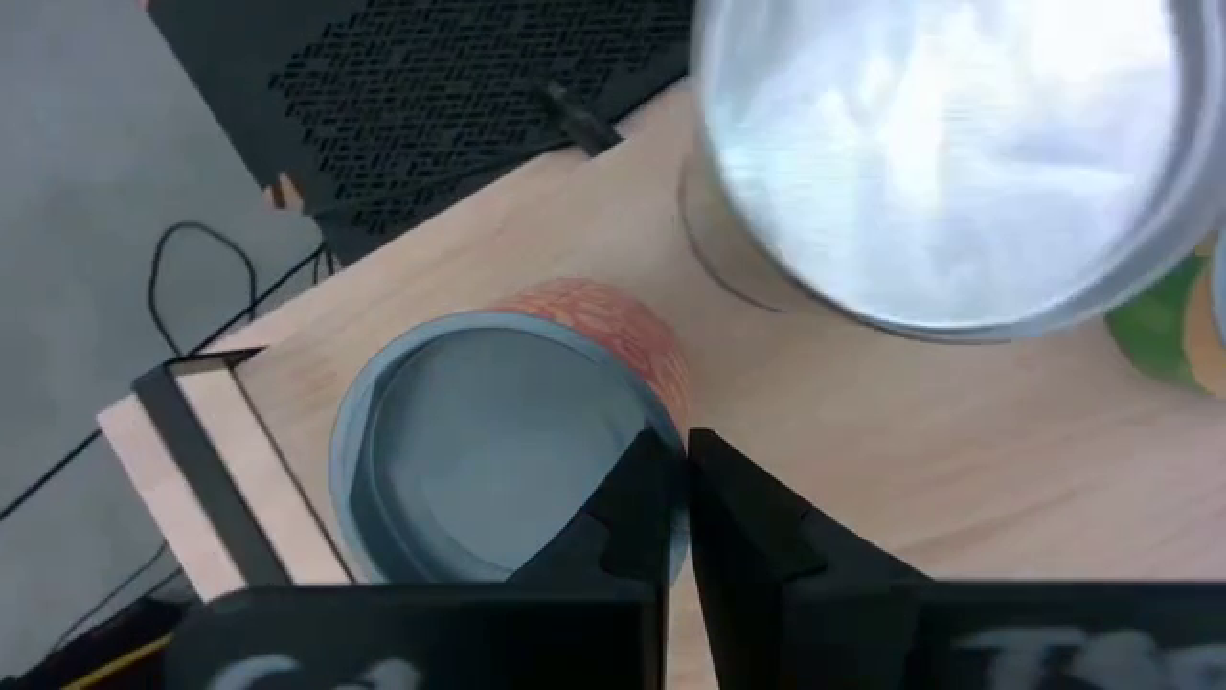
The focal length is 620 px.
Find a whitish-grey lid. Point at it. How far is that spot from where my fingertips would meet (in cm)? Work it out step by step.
Where the fingertips would meet: at (676, 460), depth ~ 11.0 cm
Whitish-grey lid: at (943, 133), depth ~ 7.6 cm
Forward = object depth - fingertip depth = 7.6 - 11.0 = -3.4 cm
Right of the fingertips ~ 3.0 cm
Down from the fingertips ~ -4.6 cm
Total distance = sqrt(forward**2 + right**2 + down**2) = sqrt((-3.4)**2 + 3.0**2 + (-4.6)**2) = 6.5 cm
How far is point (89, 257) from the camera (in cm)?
114.5
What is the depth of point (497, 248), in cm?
17.4
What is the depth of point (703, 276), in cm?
17.0
